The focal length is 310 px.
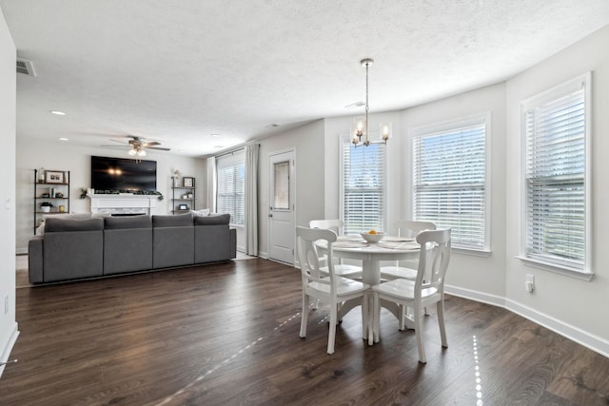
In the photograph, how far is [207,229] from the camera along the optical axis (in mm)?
5680

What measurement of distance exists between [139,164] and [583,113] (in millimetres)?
8970

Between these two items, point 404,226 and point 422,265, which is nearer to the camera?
point 422,265

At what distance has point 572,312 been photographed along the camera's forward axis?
8.92ft

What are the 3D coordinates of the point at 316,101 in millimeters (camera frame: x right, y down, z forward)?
(163, -1396, 4230)

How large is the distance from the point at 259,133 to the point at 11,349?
4.77 meters

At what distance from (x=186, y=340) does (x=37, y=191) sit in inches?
273

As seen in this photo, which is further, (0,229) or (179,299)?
(179,299)

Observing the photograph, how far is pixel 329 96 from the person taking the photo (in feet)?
13.3

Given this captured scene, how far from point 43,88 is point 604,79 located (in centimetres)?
582

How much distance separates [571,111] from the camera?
2.78m

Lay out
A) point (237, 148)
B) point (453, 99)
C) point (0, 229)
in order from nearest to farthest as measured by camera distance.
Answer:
point (0, 229) → point (453, 99) → point (237, 148)

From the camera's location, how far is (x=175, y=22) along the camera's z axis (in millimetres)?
2416

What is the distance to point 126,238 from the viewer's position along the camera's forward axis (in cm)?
488

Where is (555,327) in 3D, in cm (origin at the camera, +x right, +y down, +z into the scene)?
(231, 115, 285)

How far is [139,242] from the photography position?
4.99 m

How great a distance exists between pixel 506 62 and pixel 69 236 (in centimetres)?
583

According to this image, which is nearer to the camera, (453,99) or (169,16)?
(169,16)

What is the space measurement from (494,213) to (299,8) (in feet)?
10.1

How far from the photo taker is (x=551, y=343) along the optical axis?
2.59 m

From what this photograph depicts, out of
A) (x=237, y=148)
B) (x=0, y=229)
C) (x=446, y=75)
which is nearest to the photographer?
(x=0, y=229)

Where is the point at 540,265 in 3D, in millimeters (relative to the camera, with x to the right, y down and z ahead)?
(2327, 618, 3037)

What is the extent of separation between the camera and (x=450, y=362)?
2238mm
